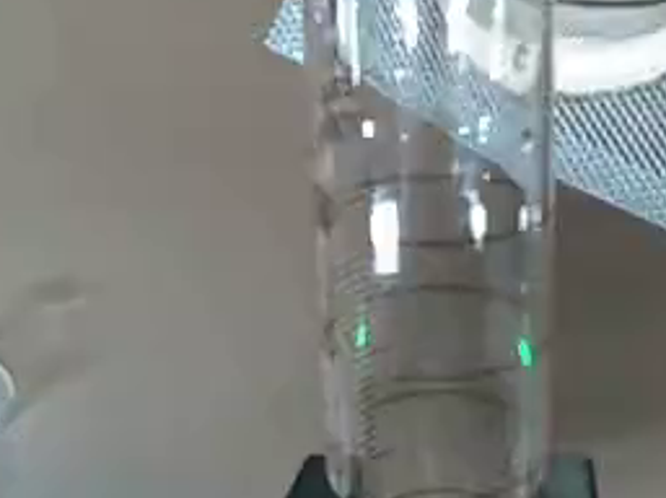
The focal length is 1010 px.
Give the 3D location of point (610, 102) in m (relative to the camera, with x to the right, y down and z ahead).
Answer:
(0.073, -0.039, 0.258)

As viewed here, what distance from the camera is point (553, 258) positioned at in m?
0.390

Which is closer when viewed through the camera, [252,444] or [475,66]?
[475,66]

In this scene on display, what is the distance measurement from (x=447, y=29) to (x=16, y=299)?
36.2cm

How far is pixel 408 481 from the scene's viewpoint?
5.07 inches

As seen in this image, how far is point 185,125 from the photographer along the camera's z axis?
418mm

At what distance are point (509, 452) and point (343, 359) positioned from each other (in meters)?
0.024

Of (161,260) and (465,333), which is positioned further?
(161,260)

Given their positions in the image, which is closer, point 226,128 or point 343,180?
point 343,180

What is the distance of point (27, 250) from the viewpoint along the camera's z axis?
1.434 feet

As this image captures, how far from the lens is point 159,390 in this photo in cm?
43.0

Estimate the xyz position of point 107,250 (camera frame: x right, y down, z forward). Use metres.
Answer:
(-0.089, 0.000, 0.430)

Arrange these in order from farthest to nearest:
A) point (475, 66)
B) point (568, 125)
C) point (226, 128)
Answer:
point (226, 128) → point (568, 125) → point (475, 66)

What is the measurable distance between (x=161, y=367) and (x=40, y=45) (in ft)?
0.458

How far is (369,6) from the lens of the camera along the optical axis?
110 mm

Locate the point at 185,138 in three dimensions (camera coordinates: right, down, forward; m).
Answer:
(-0.058, -0.045, 0.419)

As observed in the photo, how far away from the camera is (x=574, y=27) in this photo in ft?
0.824

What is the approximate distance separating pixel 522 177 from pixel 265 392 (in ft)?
1.037

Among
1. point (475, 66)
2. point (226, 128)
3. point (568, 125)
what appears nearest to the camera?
point (475, 66)

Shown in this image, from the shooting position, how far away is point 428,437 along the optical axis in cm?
12.6

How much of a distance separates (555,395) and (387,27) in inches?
12.05

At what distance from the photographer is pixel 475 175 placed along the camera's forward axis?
0.114 m

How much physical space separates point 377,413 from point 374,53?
4.4cm
